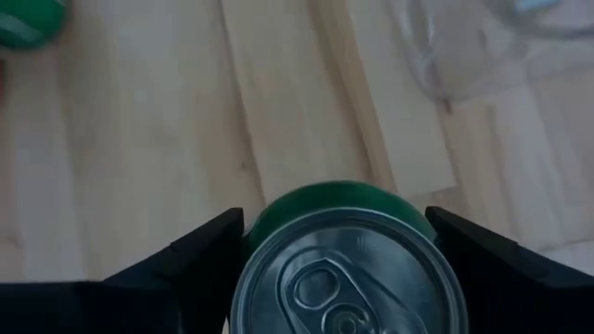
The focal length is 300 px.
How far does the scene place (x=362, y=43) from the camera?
0.234 m

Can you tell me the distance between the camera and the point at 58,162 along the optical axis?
0.787 ft

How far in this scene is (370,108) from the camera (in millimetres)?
228

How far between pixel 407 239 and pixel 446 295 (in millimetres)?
18

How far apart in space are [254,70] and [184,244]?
0.189 meters

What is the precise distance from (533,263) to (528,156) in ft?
0.631

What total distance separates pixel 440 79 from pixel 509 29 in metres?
0.066

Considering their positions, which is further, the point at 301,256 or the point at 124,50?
the point at 124,50

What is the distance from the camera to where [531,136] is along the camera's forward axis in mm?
217

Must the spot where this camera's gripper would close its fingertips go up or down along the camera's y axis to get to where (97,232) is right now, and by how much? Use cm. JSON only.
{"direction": "down", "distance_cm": 3.0}

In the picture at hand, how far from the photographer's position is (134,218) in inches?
9.08

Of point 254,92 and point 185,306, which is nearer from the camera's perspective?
point 185,306

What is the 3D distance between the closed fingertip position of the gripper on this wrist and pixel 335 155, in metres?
0.121

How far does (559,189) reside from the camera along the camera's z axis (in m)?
0.211

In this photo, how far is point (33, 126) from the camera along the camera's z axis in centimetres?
24.5

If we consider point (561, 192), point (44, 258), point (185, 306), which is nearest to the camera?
point (185, 306)

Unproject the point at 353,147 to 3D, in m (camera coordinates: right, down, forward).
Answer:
(0.041, -0.017, 0.225)

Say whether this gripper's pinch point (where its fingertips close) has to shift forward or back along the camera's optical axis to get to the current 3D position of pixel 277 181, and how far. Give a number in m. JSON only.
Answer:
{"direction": "forward", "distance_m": 0.117}

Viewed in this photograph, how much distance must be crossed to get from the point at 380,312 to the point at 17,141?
1.011 feet

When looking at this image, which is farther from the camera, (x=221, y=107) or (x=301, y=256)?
(x=221, y=107)

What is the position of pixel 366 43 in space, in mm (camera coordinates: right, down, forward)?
(53, -99, 234)

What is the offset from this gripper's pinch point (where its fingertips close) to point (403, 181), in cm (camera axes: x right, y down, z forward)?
(6.6, -1.0, 11.1)

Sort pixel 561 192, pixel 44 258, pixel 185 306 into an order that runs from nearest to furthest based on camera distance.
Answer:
1. pixel 185 306
2. pixel 561 192
3. pixel 44 258

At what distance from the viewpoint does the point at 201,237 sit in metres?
0.079

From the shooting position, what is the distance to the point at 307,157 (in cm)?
22.7

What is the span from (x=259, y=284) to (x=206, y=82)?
19.8cm

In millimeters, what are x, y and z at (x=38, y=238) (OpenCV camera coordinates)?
(-204, 55, 234)
